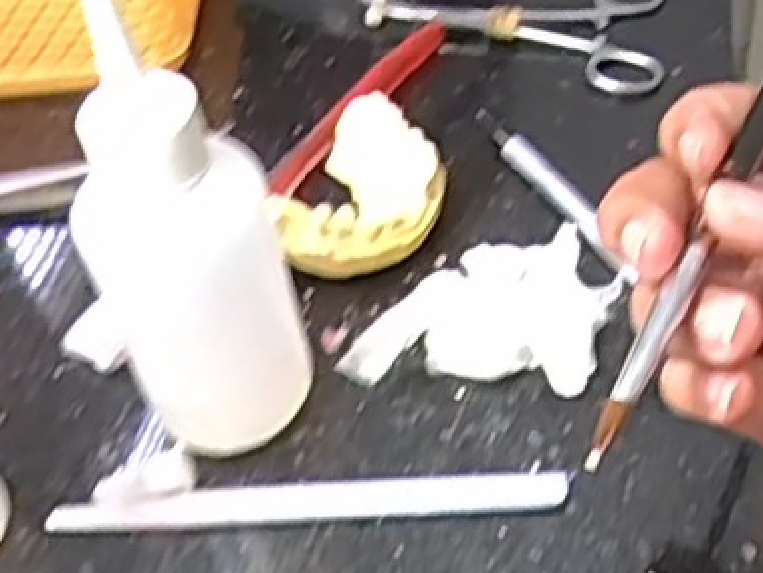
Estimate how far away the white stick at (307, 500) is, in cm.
30.7
